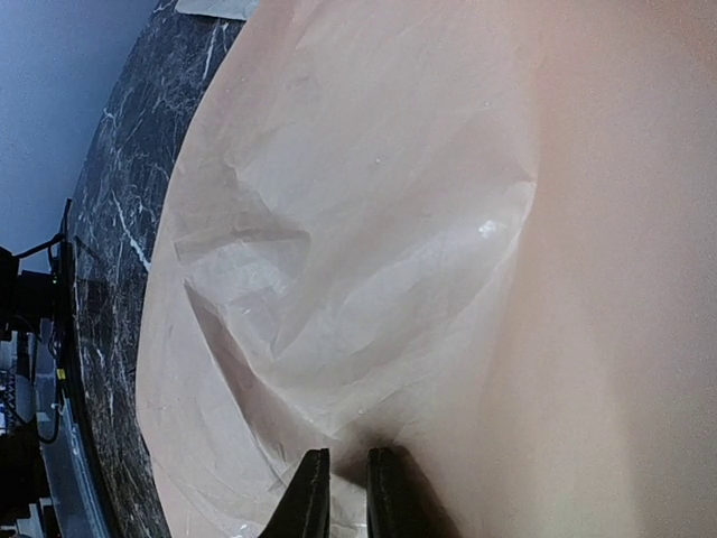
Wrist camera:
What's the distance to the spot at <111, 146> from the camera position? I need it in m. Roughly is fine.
Roughly 0.36 m from the viewpoint.
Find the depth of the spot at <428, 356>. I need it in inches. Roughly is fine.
Around 3 in.
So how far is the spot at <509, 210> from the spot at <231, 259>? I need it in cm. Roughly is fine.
Around 10 cm, point to point.
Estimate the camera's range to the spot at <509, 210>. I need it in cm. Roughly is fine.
About 8 cm from the camera.
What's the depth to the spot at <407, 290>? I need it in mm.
Roughly 90 mm.
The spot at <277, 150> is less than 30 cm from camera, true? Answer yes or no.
yes
